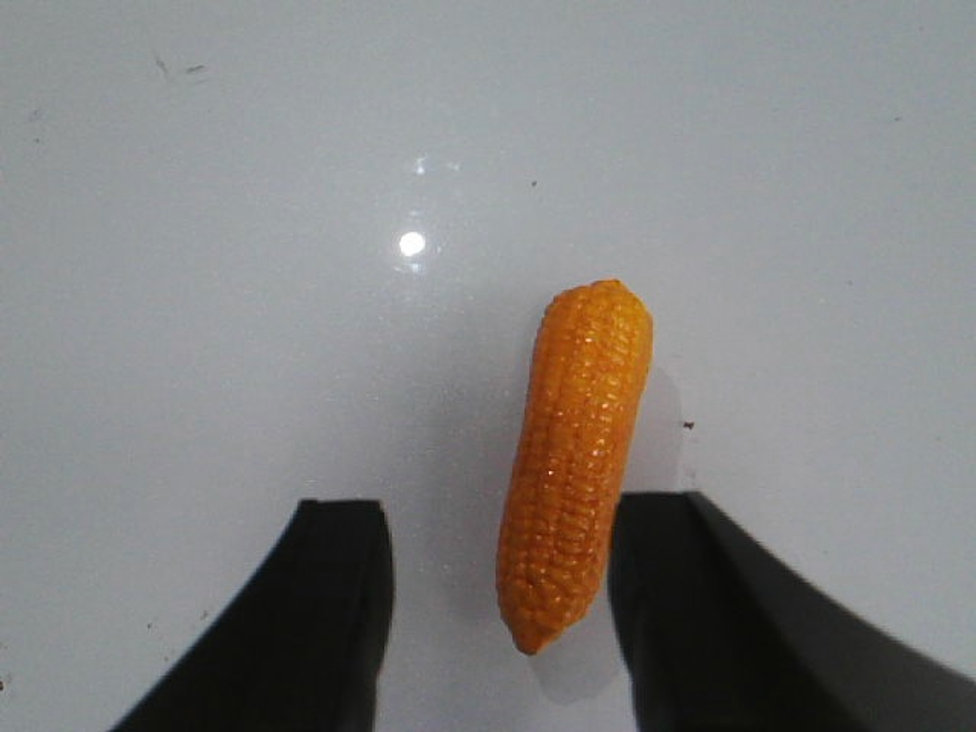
The true width of the corn cob is 38 mm.
From the viewpoint of this photo, the corn cob is 267 mm away.
Lengthwise, the corn cob comes in at around 134 mm.
